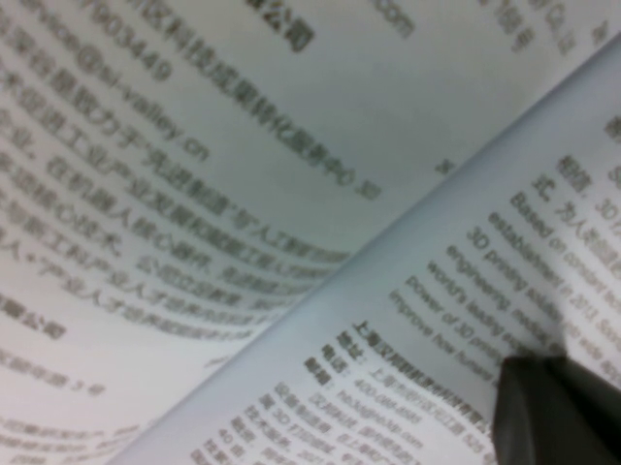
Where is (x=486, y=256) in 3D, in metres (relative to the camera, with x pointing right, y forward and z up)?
(0.033, 0.108, -0.002)

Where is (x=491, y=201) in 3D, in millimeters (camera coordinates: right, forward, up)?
(32, 104, 8)

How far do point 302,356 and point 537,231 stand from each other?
0.167 ft

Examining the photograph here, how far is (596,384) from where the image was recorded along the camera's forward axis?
0.10 meters

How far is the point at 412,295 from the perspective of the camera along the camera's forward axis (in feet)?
0.37

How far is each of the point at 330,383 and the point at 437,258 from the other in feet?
0.11

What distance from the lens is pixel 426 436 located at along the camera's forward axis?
123 millimetres

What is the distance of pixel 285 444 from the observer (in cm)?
12.6

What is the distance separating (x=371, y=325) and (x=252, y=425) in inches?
1.39

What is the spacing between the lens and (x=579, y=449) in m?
0.08

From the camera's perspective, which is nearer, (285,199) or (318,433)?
(285,199)

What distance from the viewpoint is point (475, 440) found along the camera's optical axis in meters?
0.12

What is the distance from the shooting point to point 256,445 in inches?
5.02

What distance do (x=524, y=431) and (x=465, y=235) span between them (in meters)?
0.04

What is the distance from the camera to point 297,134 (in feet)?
0.28

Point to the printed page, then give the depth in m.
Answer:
[466, 292], 0.111 m
